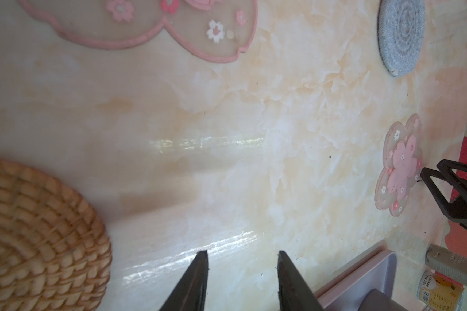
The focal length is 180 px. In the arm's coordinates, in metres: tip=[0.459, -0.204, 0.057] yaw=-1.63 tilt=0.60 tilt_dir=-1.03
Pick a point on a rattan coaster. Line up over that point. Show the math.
Rattan coaster: pixel (50, 256)
Spot straight below the gripper: (211, 223)
Error right in the picture ≈ -0.082 m
Error up in the picture ≈ 0.007 m, ignoring height (the point only appears below the landing spot because of the viewpoint)
Picture right, in the arm's axes = (cos(yaw), sin(yaw)) = (cos(-1.63), sin(-1.63)) = (-0.059, -0.998)
Picture up, in the arm's axes = (-sin(yaw), cos(yaw)) = (0.998, -0.059)
Move = error right × picture right + error up × picture up = -0.082 × (-0.059, -0.998) + 0.007 × (0.998, -0.059) = (0.012, 0.081) m
New position = tip + move = (0.459, -0.204) + (0.012, 0.081) = (0.471, -0.123) m
Length of the move = √(0.012² + 0.081²) = 0.082 m
Lined up before the move (within 0.02 m)? 0.082 ≥ 0.02, so no
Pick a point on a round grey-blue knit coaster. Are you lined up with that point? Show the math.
Round grey-blue knit coaster: pixel (401, 17)
Spot straight below the gripper: (211, 223)
Error right in the picture ≈ 0.230 m
Error up in the picture ≈ 0.184 m
Picture right, in the arm's axes = (cos(yaw), sin(yaw)) = (cos(-1.63), sin(-1.63)) = (-0.059, -0.998)
Picture up, in the arm's axes = (-sin(yaw), cos(yaw)) = (0.998, -0.059)
Move = error right × picture right + error up × picture up = 0.230 × (-0.059, -0.998) + 0.184 × (0.998, -0.059) = (0.170, -0.240) m
New position = tip + move = (0.459, -0.204) + (0.170, -0.240) = (0.629, -0.444) m
Length of the move = √(0.170² + (-0.240)²) = 0.294 m
Lined up (within 0.02 m)? 0.294 ≥ 0.02, so no
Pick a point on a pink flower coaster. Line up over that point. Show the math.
Pink flower coaster: pixel (400, 175)
Spot straight below the gripper: (211, 223)
Error right in the picture ≈ 0.315 m
Error up in the picture ≈ -0.002 m
Picture right, in the arm's axes = (cos(yaw), sin(yaw)) = (cos(-1.63), sin(-1.63)) = (-0.059, -0.998)
Picture up, in the arm's axes = (-sin(yaw), cos(yaw)) = (0.998, -0.059)
Move = error right × picture right + error up × picture up = 0.315 × (-0.059, -0.998) + (-0.002) × (0.998, -0.059) = (-0.021, -0.314) m
New position = tip + move = (0.459, -0.204) + (-0.021, -0.314) = (0.438, -0.518) m
Length of the move = √((-0.021)² + (-0.314)²) = 0.315 m
Lined up before the move (within 0.02 m)? 0.315 ≥ 0.02, so no
